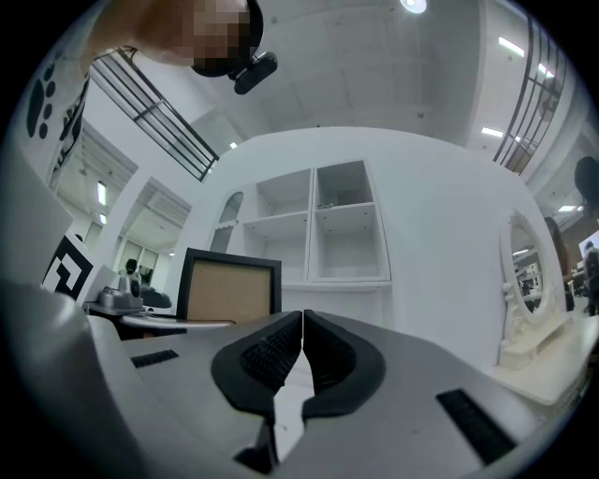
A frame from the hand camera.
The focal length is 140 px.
[request] How far does the camera sit from the point at (285, 345) in feet?
[reply] 0.3
[request] The point at (210, 125) is how far from the camera in feet?
[reply] 8.1
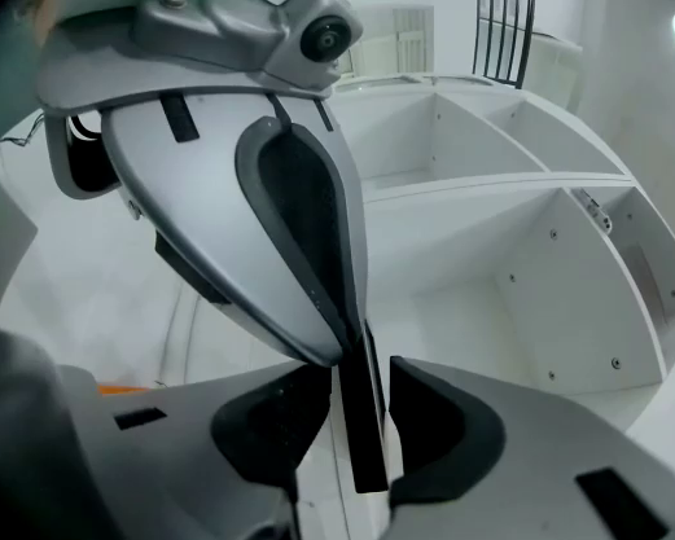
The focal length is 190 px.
[request] How far does the camera sit from the point at (270, 86) in feet?
[reply] 0.2
[request] The point at (432, 253) is how far from the camera in feet?
[reply] 0.8
